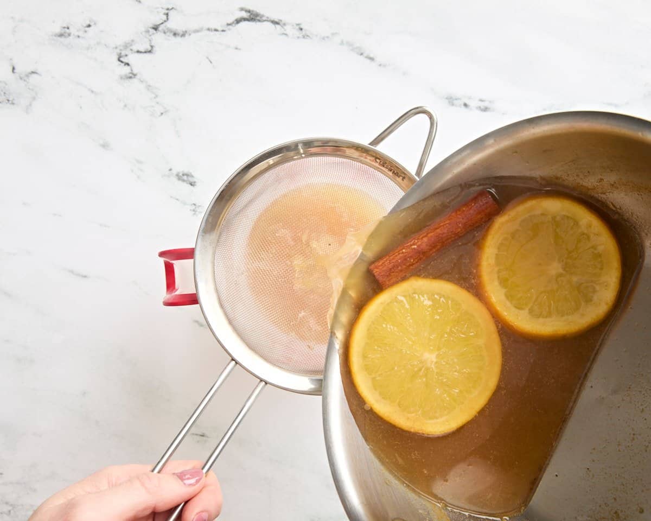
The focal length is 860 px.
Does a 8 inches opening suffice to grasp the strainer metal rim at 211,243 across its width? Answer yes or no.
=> yes
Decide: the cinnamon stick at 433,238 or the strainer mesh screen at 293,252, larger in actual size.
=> the strainer mesh screen
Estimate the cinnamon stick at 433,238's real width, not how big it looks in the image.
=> 0.5 inches
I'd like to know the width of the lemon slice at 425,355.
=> 2.8 inches
